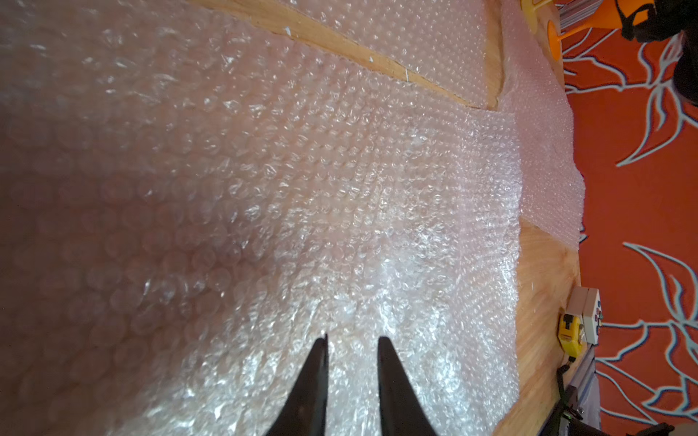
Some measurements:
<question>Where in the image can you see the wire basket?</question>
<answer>I don't see the wire basket anywhere in the frame.</answer>
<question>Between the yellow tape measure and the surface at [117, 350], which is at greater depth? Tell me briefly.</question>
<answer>The yellow tape measure is farther.</answer>
